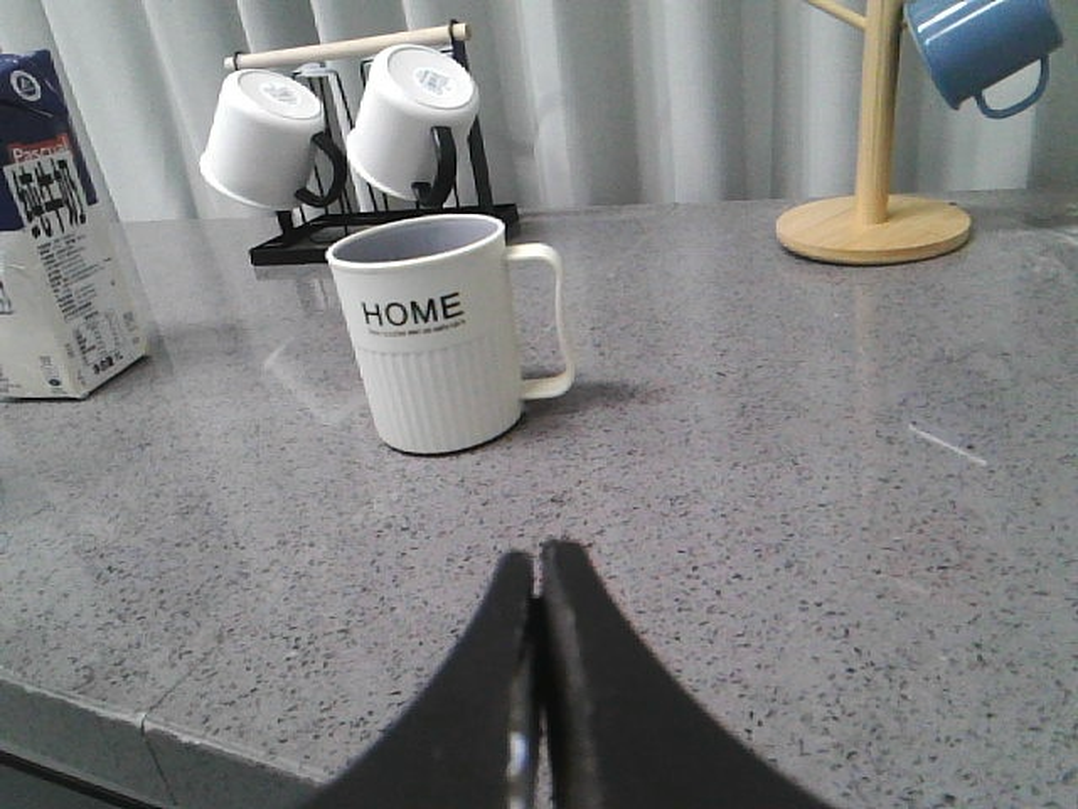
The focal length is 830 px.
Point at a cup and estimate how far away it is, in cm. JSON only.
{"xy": [425, 290], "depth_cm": 35.1}
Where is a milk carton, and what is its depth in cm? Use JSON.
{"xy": [69, 319], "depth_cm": 50.9}
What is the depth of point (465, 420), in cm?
38.5
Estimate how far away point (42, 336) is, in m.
0.499
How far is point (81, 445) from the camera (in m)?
0.459
